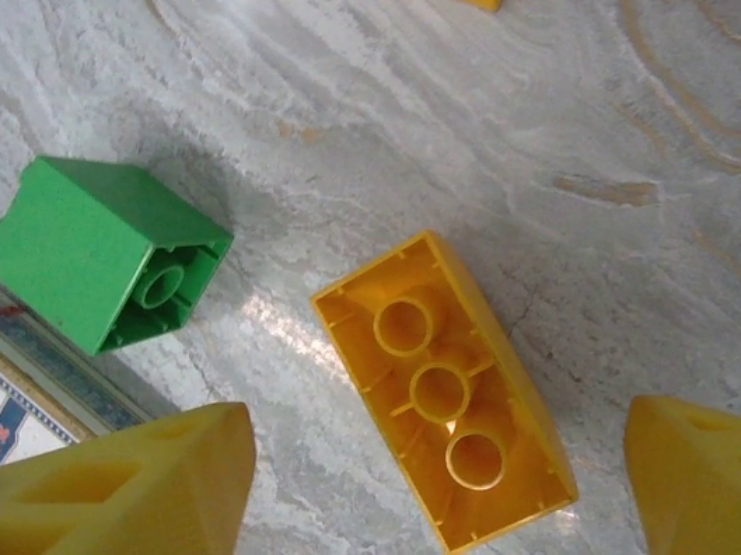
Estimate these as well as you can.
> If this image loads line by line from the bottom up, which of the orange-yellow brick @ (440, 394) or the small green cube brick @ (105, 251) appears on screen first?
The orange-yellow brick.
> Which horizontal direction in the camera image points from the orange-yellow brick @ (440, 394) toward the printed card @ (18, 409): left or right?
Left.
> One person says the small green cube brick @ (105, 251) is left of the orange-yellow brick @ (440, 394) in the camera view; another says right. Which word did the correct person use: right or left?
Left.
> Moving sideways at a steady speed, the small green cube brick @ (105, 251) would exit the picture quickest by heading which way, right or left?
Left.
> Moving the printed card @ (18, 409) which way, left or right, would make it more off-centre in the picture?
Left.
